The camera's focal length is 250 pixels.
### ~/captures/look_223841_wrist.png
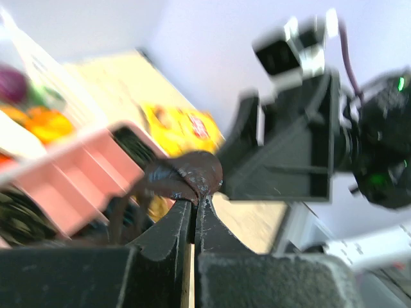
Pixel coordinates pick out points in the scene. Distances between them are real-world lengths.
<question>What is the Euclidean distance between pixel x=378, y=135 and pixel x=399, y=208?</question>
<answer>10 cm</answer>
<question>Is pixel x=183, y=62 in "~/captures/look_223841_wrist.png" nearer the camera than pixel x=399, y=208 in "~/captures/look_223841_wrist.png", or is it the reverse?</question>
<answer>pixel x=399, y=208 in "~/captures/look_223841_wrist.png"</answer>
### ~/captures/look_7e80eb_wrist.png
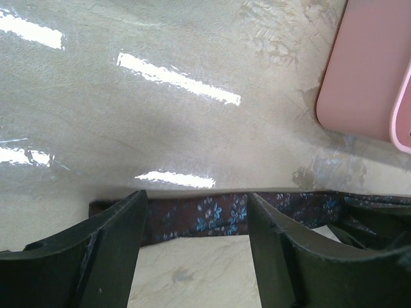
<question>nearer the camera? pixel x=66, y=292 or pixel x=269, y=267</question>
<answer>pixel x=66, y=292</answer>
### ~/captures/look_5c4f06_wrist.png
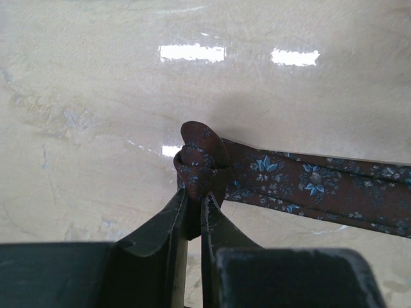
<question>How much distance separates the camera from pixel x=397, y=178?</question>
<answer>18 cm</answer>
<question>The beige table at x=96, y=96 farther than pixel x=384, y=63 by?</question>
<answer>5 cm</answer>
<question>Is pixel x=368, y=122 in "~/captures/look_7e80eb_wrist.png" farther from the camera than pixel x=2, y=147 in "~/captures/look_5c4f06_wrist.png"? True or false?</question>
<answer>false</answer>
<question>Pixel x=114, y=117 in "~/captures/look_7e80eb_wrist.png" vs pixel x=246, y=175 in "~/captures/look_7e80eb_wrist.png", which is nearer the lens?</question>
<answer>pixel x=114, y=117 in "~/captures/look_7e80eb_wrist.png"</answer>
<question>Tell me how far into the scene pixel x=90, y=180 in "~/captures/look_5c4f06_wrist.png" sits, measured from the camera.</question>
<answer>23 cm</answer>
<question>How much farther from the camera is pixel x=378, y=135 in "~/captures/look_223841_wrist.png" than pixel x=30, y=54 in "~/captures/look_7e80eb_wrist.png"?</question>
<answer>9 cm</answer>
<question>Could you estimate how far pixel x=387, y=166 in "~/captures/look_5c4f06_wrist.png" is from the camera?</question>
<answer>18 cm</answer>
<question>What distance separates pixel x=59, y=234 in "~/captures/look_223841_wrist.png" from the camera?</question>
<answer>36 cm</answer>
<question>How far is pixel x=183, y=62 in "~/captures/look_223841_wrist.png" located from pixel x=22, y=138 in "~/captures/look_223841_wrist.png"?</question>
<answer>57 cm</answer>
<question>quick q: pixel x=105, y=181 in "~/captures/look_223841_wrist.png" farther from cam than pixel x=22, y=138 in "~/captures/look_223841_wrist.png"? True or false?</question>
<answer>true</answer>
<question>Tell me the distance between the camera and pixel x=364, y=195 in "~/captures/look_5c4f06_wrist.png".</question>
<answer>18 cm</answer>
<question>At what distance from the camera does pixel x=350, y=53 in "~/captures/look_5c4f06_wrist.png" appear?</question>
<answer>17 cm</answer>
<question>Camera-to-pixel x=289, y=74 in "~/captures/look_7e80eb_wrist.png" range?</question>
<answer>23 cm</answer>
